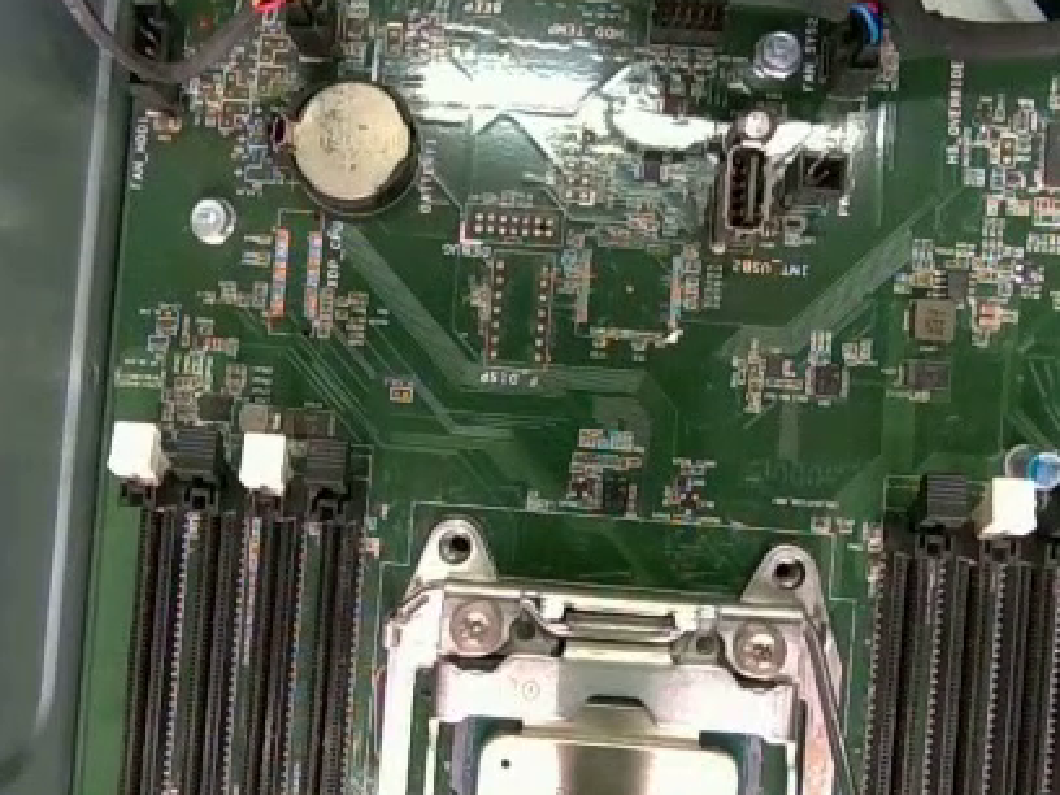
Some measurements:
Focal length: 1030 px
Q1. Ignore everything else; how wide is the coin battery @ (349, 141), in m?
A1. 0.023 m.

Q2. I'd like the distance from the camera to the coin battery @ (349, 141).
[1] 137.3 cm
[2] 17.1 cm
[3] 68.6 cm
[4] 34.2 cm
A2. 2

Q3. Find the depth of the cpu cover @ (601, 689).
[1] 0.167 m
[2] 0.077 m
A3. 1

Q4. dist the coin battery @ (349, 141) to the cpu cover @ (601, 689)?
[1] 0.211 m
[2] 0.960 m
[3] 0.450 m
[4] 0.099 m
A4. 4

